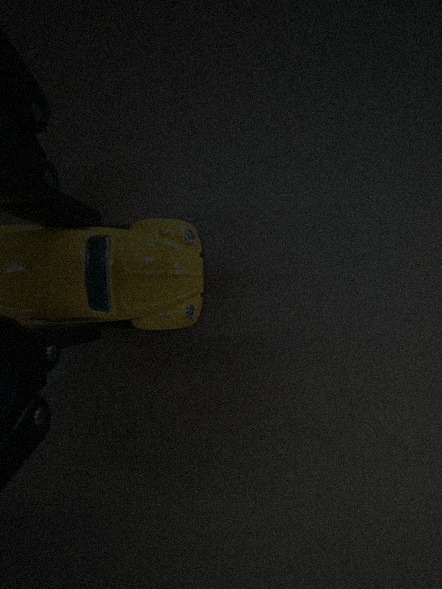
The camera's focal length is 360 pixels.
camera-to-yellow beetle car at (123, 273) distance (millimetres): 137
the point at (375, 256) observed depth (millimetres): 158
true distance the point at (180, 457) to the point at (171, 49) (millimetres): 188
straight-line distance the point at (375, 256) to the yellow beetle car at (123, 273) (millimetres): 108
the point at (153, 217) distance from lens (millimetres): 164
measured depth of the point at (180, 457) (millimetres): 165
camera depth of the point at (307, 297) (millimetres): 160
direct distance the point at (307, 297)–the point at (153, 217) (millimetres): 79
